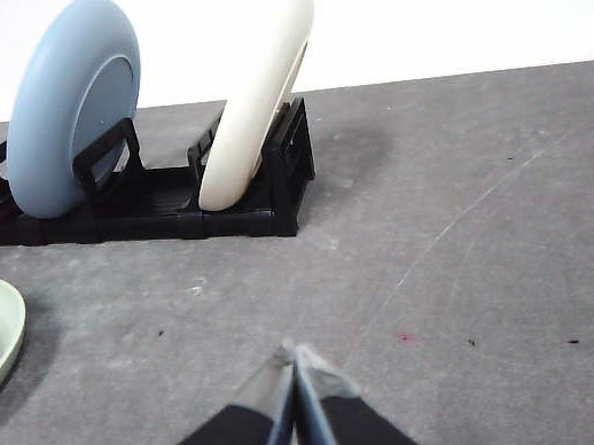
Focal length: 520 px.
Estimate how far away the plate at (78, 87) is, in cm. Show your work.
Actual size ≈ 17.1 cm
Opposite edges: (15, 198), (124, 15)
Size in pixels = √((124 - 15)² + (198 - 15)²) = 213 px
Depth = focal length × actual size / size in pixels = 520 × 17.1 / 213 = 41.7 cm
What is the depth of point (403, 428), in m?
0.254
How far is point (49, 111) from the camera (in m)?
0.371
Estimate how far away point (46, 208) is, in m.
0.435
